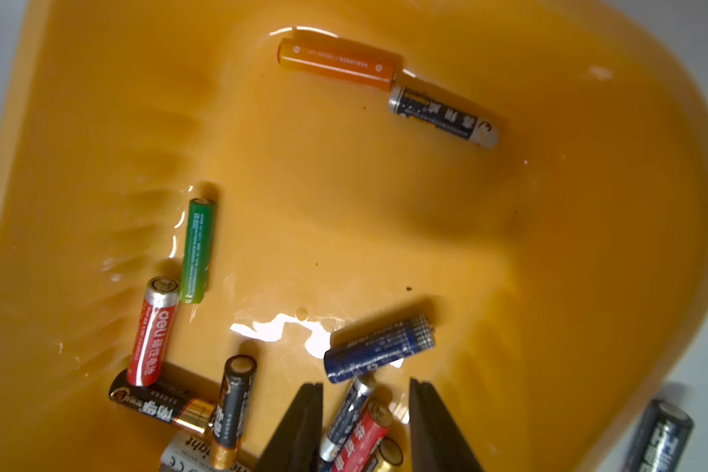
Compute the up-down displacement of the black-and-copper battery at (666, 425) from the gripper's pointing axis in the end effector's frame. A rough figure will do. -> Down: 2 in
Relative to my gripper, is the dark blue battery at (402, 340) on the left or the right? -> Right
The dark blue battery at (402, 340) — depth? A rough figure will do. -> About 5 in
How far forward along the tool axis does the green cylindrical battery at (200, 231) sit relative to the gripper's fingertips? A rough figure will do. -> About 2 in
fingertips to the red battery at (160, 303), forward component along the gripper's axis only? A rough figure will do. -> About 2 in
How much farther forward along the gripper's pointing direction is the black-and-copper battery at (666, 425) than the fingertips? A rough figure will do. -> About 1 in
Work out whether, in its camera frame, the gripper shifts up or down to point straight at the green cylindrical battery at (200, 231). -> Up
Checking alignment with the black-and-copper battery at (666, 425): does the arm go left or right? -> Right
